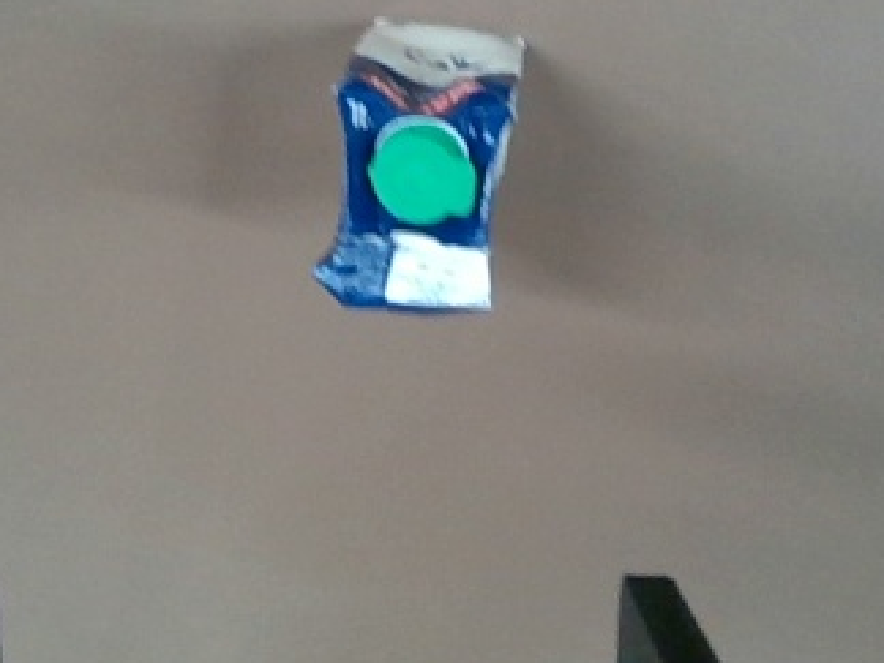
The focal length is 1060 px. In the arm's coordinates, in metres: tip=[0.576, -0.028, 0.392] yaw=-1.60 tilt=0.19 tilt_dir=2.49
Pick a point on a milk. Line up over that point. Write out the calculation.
Milk: at (424, 200)
Where the gripper would land: (415, 240)
Offset right in the image ≈ 0.004 m
Offset up in the image ≈ 0.015 m
Image right, in the arm's axes = (cos(yaw), sin(yaw)) = (cos(-1.60), sin(-1.60)) = (-0.029, -1.000)
Image up, in the arm's axes = (-sin(yaw), cos(yaw)) = (1.000, -0.029)
Move = offset right × image right + offset up × image up = 0.004 × (-0.029, -1.000) + 0.015 × (1.000, -0.029) = (0.015, -0.004) m
Goal = tip + move = (0.576, -0.028) + (0.015, -0.004) = (0.591, -0.032) m
Length of the move = √(0.015² + (-0.004)²) = 0.016 m
Lined up already (within 0.02 m)? 0.016 < 0.02, so yes
